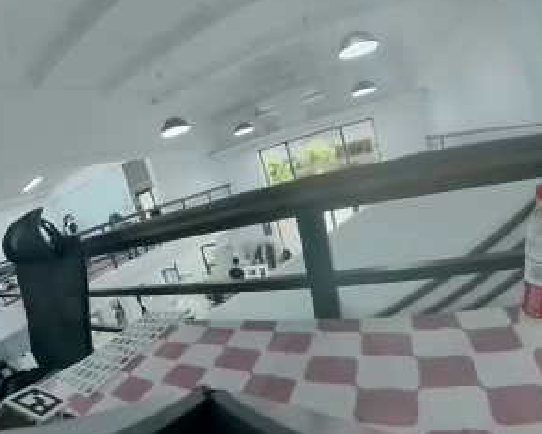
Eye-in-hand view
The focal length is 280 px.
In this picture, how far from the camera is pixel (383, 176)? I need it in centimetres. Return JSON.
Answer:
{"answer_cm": 55.2}
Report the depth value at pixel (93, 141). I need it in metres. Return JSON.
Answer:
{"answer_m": 4.530}
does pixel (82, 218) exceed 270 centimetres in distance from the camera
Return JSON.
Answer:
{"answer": true}
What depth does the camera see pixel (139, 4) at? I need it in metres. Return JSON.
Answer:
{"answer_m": 3.047}
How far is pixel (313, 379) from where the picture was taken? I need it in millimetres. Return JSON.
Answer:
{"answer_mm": 413}
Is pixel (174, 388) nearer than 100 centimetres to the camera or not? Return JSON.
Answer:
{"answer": true}
